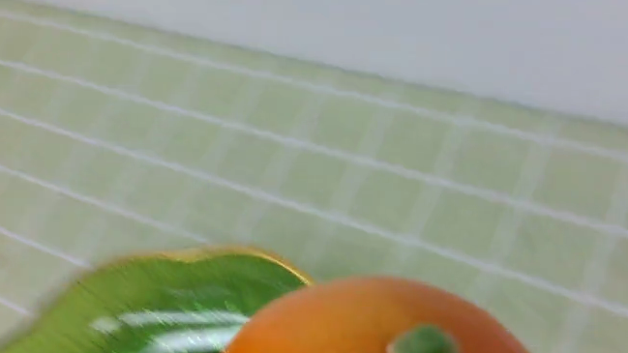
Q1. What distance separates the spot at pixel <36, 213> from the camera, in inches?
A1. about 23.7 inches

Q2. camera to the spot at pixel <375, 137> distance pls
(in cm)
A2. about 53.3 centimeters

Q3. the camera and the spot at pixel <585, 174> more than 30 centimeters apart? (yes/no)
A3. yes

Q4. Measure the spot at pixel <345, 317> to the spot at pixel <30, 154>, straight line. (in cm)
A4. about 57.9 centimeters

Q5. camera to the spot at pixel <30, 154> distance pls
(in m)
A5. about 0.644 meters

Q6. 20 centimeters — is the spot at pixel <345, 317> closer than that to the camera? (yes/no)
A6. yes

